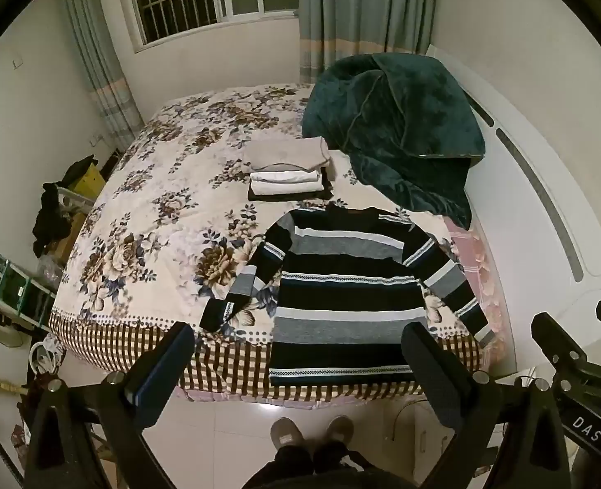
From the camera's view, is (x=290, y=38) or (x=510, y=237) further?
(x=290, y=38)

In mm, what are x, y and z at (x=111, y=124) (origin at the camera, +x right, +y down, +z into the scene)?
(-1759, -1137, 1671)

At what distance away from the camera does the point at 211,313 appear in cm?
68.5

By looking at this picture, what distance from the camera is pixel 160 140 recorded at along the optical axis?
1218 mm

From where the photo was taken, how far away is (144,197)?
0.97m

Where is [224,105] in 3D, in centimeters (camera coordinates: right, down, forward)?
(-46.7, -86.6, 135.3)

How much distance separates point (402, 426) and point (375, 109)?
4.613 ft

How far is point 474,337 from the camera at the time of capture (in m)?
0.62

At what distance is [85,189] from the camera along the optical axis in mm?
1408

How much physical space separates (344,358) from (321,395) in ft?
0.39

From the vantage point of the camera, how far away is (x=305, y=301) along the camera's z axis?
0.71m

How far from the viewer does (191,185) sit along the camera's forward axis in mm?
986

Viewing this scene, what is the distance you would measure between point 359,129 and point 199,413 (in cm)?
142.9

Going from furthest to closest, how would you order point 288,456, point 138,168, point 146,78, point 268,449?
point 146,78 → point 138,168 → point 268,449 → point 288,456

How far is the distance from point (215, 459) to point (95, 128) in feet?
8.85

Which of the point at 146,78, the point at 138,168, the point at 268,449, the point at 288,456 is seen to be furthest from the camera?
the point at 146,78

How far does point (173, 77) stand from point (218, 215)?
1595 mm

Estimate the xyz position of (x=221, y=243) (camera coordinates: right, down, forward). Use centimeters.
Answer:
(-27.0, -0.5, 83.4)

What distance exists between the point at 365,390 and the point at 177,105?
1.96 m

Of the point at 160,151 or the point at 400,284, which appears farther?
the point at 160,151

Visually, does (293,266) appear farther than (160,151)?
No

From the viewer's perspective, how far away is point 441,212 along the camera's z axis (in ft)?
2.90

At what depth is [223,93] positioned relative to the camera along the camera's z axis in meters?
1.46
